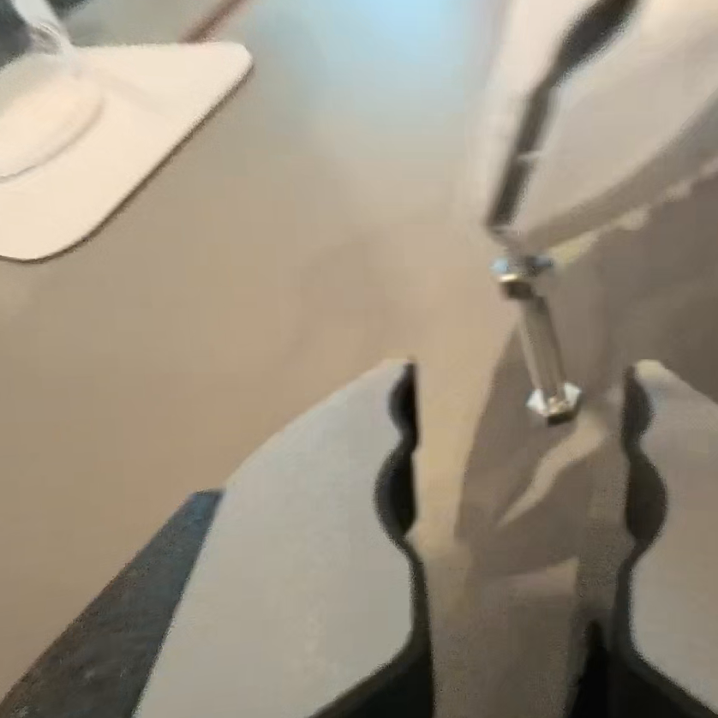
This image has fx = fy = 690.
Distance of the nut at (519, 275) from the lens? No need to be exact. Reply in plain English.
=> The nut at (519, 275) appears at a camera distance of 12 centimetres.
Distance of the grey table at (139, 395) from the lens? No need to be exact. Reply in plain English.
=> The grey table at (139, 395) appears at a camera distance of 27 centimetres.
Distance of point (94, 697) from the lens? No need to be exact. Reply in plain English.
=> Point (94, 697) appears at a camera distance of 7 centimetres.
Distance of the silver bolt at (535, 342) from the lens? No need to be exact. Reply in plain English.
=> The silver bolt at (535, 342) appears at a camera distance of 14 centimetres.
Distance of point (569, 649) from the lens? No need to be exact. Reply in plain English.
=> Point (569, 649) appears at a camera distance of 15 centimetres.
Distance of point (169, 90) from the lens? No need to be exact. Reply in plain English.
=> Point (169, 90) appears at a camera distance of 42 centimetres.
